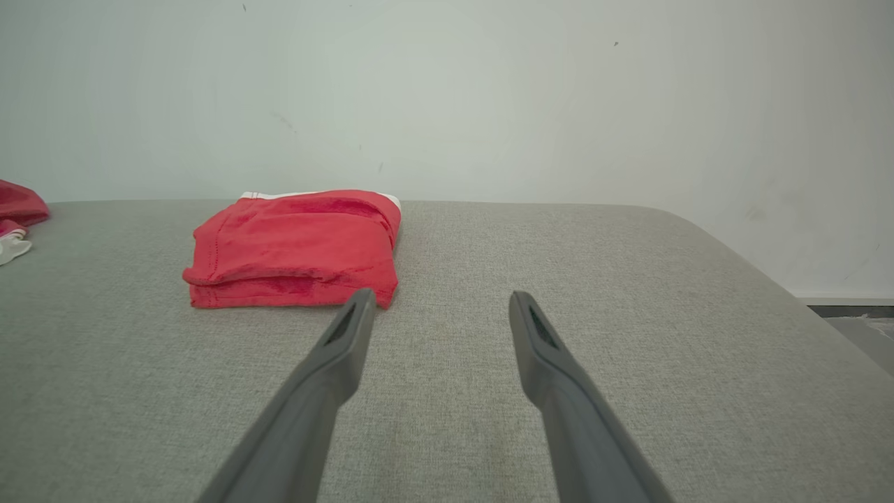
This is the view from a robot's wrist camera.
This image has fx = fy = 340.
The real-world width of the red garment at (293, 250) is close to 6 inches.
